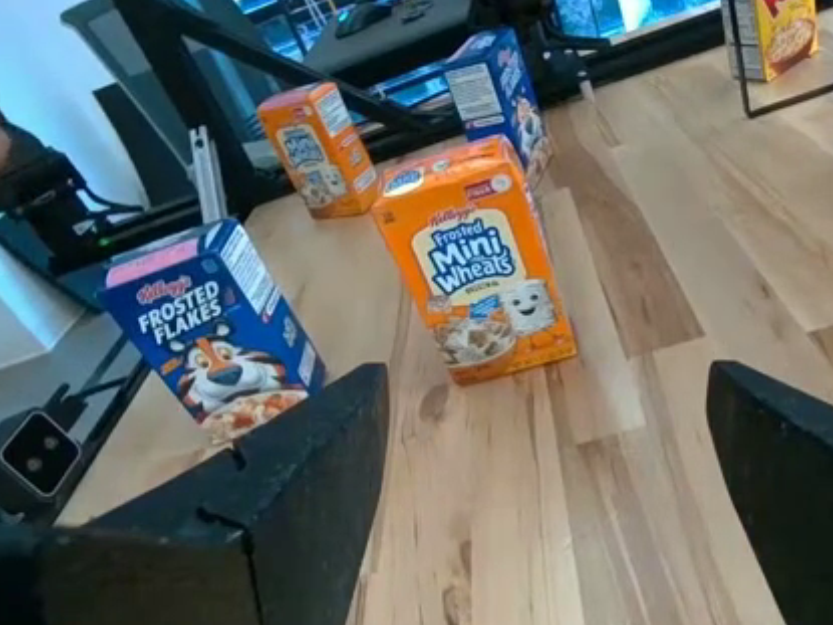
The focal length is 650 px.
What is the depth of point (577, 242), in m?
0.468
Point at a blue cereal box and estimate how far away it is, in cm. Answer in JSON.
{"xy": [189, 296], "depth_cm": 35.2}
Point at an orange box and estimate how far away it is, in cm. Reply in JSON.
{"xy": [462, 232], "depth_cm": 32.2}
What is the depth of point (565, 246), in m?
0.468
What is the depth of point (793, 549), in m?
0.080
